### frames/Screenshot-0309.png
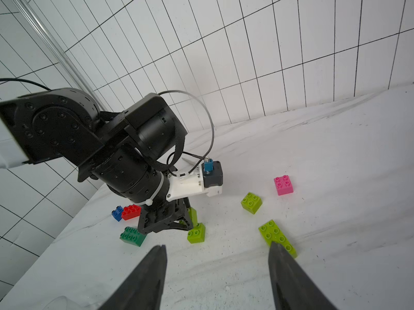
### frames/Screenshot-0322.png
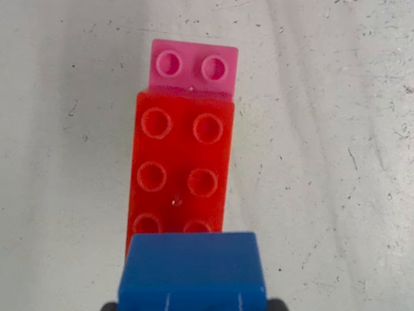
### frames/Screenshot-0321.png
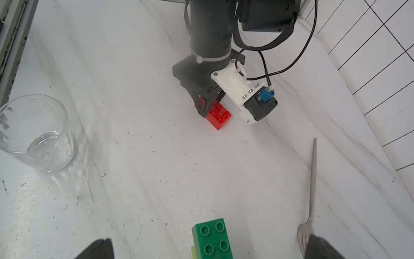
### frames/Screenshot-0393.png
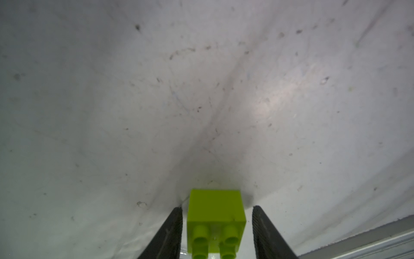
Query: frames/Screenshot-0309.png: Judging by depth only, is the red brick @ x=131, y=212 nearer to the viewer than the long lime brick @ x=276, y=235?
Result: No
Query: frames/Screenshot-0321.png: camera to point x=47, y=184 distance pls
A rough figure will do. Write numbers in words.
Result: Thirty centimetres
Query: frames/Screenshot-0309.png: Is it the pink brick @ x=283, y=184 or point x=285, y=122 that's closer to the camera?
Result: The pink brick @ x=283, y=184
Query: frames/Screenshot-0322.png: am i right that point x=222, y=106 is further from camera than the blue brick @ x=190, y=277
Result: Yes
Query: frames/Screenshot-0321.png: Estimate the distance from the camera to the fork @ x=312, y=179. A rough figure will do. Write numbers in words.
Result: Forty centimetres
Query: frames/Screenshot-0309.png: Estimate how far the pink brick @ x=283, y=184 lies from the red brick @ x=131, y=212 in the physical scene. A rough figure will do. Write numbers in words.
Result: Forty-two centimetres
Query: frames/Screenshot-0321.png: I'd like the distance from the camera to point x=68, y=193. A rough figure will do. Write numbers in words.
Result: Thirty centimetres
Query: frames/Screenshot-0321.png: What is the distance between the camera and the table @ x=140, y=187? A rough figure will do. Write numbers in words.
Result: Thirty-two centimetres
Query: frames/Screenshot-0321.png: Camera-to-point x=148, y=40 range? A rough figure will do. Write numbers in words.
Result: Forty-seven centimetres
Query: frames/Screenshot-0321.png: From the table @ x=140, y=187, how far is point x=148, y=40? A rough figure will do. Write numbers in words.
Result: Thirty centimetres
